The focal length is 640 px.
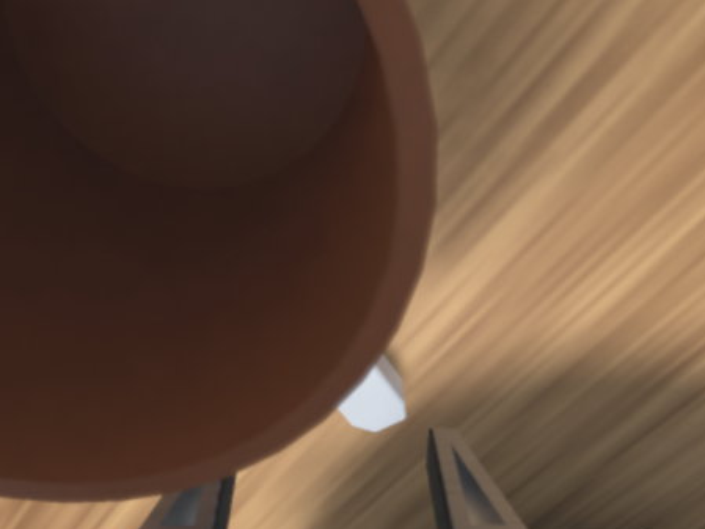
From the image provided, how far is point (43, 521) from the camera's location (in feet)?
0.63

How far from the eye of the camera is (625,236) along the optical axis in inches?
5.64

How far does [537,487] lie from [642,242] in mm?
80

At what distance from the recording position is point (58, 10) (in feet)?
0.37

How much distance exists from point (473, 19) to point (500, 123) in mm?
22

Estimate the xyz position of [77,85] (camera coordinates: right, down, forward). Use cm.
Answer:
(-5.3, -3.5, 12.0)

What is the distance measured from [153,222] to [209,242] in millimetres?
14

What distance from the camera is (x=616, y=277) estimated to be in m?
0.15

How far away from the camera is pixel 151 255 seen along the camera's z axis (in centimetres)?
10.7

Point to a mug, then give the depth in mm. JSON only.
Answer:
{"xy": [38, 159], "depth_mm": 112}

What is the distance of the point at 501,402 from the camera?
168mm

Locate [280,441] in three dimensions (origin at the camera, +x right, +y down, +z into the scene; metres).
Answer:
(-0.007, 0.018, 0.064)

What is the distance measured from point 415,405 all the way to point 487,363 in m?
0.02

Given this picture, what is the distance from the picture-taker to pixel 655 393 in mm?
167

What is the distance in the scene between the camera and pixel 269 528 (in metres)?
0.19
